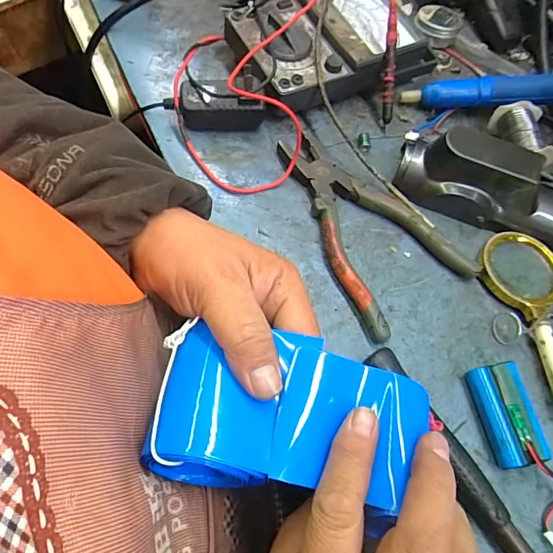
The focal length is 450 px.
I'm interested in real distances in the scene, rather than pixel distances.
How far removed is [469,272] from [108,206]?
0.275m

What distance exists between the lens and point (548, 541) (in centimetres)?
28.5

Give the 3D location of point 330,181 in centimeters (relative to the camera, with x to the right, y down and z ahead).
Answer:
(4.6, -8.0, 37.9)

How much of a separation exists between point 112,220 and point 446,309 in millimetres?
256

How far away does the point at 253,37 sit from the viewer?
410mm

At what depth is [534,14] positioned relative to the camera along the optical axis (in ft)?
1.643

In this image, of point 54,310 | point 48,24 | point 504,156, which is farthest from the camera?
point 48,24

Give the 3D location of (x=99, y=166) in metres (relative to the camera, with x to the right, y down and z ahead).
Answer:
(-0.100, -0.062, 0.253)

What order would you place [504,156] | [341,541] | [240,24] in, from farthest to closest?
[240,24] → [504,156] → [341,541]

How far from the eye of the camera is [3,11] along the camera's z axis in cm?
60.6

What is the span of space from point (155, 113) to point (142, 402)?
0.916 feet

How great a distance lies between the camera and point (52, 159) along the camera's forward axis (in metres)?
0.255

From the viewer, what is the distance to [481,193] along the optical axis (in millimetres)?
370

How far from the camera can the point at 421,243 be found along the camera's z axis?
0.373m

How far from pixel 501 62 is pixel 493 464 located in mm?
423

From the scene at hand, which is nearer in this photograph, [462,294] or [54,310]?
[54,310]

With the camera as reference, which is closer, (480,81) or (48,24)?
(480,81)

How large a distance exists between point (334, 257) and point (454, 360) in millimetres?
118

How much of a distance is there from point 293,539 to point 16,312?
173 mm

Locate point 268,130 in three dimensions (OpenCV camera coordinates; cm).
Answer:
(-0.7, -13.5, 41.5)

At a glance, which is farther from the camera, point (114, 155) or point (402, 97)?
point (402, 97)

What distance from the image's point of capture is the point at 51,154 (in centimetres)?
25.7

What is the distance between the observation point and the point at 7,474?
0.451 ft
